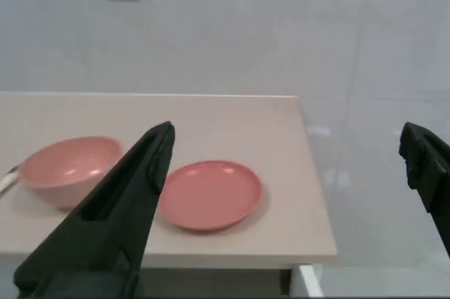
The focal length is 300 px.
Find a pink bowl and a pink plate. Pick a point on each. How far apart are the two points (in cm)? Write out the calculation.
Pink bowl: at (64, 170), depth ~ 50.1 cm
Pink plate: at (212, 191), depth ~ 50.0 cm
Difference in the image plane ~ 25.3 cm
Depth difference = 50.1 - 50.0 = 0.1 cm
Straight-line distance = sqrt(difference in the image plane**2 + depth difference**2) = sqrt(25.3**2 + 0.1**2) = 25.3 cm
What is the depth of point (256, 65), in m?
0.867
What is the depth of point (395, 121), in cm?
95.5
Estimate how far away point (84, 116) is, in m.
0.745
